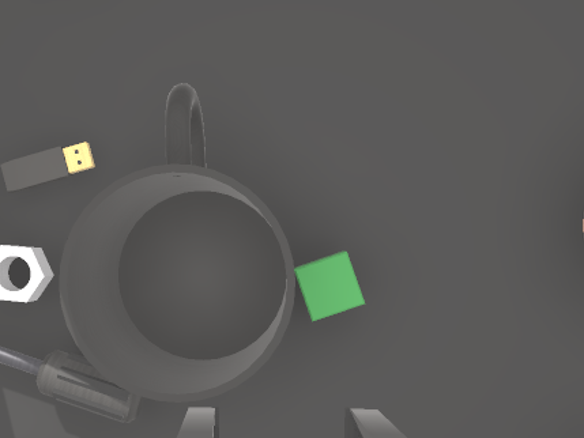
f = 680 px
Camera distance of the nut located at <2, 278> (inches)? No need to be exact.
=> ~12 in
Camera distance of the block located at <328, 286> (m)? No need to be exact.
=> ~0.30 m
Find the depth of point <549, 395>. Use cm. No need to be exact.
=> ~32 cm
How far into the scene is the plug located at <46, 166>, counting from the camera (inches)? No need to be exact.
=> ~12 in
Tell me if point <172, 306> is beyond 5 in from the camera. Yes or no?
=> Yes
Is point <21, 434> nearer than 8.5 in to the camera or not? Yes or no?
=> No
